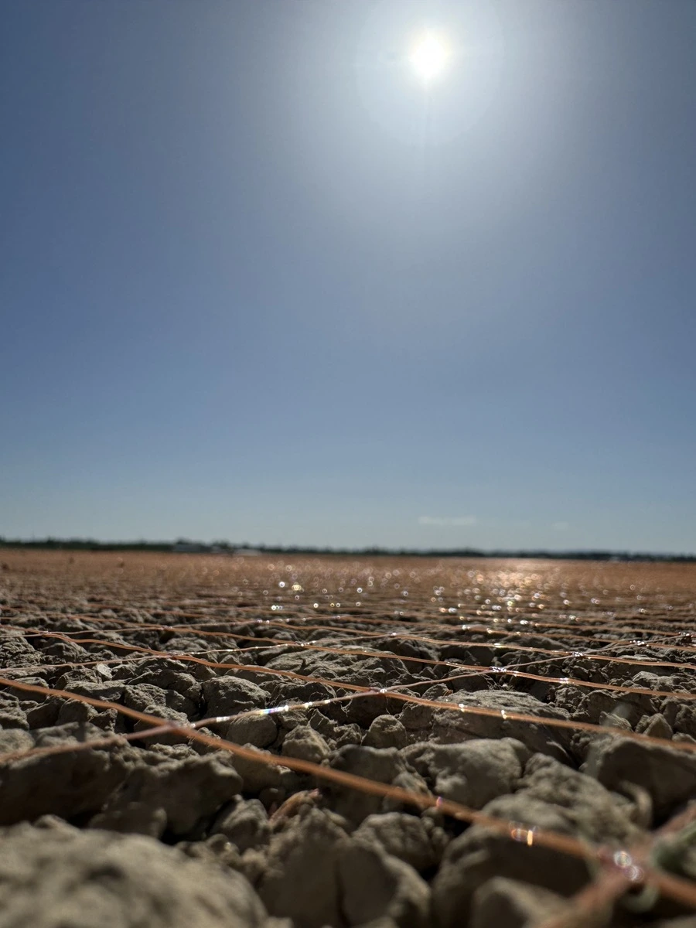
Q: Is distance camera to the gray rock @ (173, 792) smaller than 10cm? Return a boolean.
A: false
Q: Which is more close to camera, the surface at (653, 779) or the surface at (110, 715)?
A: the surface at (653, 779)
Q: What distance separates the surface at (632, 700) from the camera? Round it.
A: around 31cm
